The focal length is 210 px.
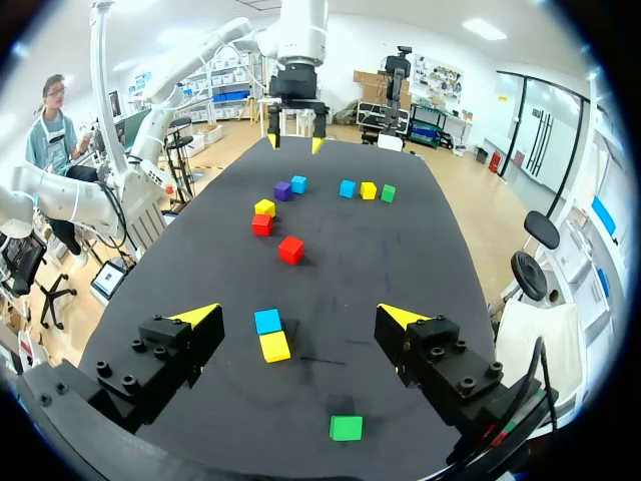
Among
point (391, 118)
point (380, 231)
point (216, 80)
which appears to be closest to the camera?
point (380, 231)

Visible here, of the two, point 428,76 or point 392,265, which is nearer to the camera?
point 392,265

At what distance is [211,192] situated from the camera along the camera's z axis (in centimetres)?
50.8

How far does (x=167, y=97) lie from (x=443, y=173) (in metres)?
3.090

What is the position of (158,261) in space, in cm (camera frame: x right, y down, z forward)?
(-28.8, 5.4, 33.7)

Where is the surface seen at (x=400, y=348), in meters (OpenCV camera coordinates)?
(0.039, 0.048, 0.074)

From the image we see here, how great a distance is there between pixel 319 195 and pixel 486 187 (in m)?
3.298

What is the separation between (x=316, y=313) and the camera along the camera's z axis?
0.938 feet

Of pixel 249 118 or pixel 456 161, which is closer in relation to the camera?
pixel 456 161

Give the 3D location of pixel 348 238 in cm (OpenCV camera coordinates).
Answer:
(7.8, 1.1, 39.7)

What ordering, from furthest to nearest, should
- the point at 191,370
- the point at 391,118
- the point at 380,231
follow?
the point at 391,118, the point at 380,231, the point at 191,370

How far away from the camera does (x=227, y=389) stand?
0.640 feet

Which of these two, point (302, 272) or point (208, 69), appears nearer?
point (302, 272)

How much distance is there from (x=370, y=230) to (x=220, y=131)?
337.1cm

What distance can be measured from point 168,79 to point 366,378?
0.974 metres

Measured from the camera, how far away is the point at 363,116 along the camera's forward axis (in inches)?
125.77

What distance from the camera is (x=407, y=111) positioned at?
295.6 centimetres

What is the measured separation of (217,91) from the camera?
3431 millimetres

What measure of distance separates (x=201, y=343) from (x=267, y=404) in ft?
0.608

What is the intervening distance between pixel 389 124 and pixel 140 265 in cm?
276.1

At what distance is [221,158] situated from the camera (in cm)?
235.2

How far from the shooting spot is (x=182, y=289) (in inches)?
11.77

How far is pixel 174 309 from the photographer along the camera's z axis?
27.0 centimetres
